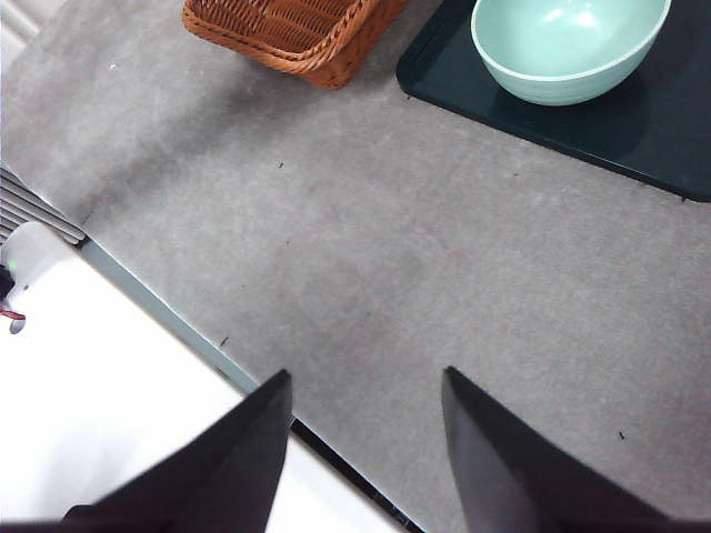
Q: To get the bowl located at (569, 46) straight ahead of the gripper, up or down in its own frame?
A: For pointing at the bowl located at (569, 46), the required vertical shift in the gripper's frame is up.
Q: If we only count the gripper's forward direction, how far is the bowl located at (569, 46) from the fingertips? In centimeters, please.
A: The forward offset of the bowl located at (569, 46) from the gripper's fingertips along the gripper's axis is 30 cm.
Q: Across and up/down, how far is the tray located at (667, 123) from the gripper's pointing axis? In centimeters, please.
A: The in-plane displacement from the gripper axis to the tray located at (667, 123) amounts to 20 cm to the right and 4 cm up.
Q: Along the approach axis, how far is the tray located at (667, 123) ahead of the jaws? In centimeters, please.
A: Projected onto the approach axis, the distance from the fingertips to the tray located at (667, 123) comes to 23 cm.
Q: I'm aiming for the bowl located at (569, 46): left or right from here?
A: Aligning the TCP with the bowl located at (569, 46) requires a shift to the right.
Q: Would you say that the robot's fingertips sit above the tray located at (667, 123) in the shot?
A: No.
